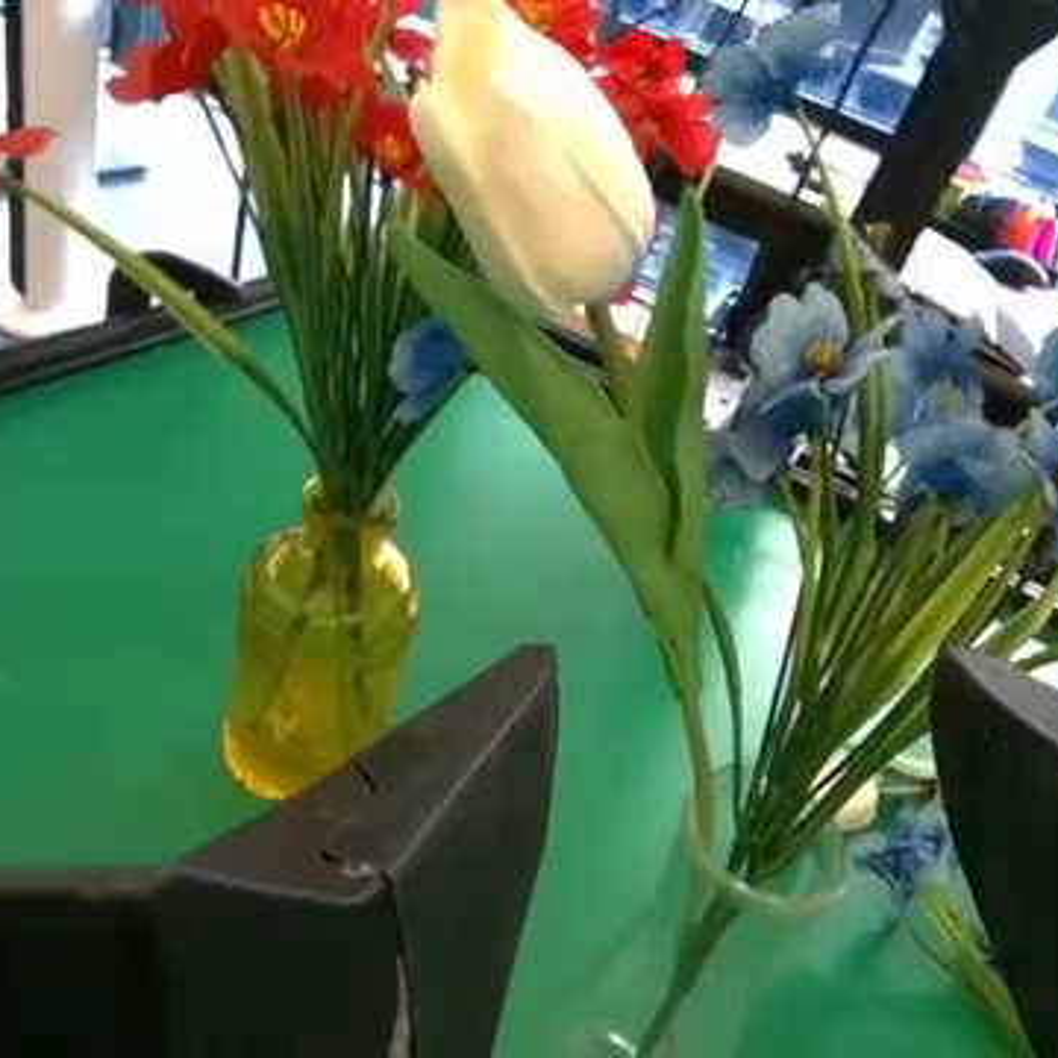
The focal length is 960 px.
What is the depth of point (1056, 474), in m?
0.230
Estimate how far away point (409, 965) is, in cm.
6.2
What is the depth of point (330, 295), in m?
0.272
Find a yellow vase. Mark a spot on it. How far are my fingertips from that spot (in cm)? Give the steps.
Where the fingertips would meet: pixel (729, 705), depth ≈ 11.0 cm
Yellow vase: pixel (315, 639), depth ≈ 33.5 cm
Forward = object depth − fingertip depth = 33.5 − 11.0 = 22.5 cm
Right of the fingertips ≈ -12.5 cm
Down from the fingertips ≈ 1.6 cm
Straight-line distance = √(forward² + right² + down²) = √(22.5² + (-12.5)² + 1.6²) = 25.8 cm
